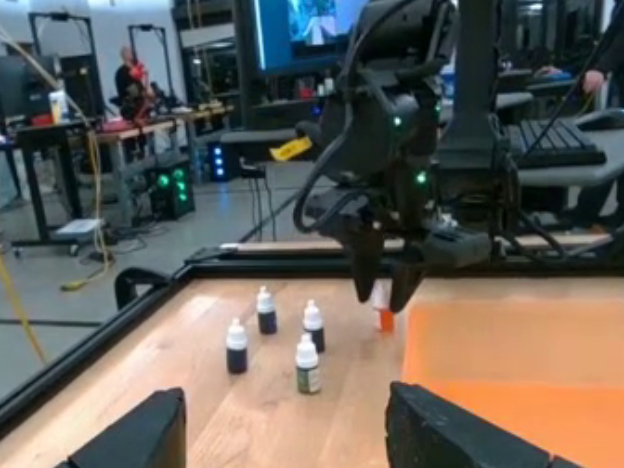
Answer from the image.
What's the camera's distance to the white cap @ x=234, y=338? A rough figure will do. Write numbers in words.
Fifty-four centimetres
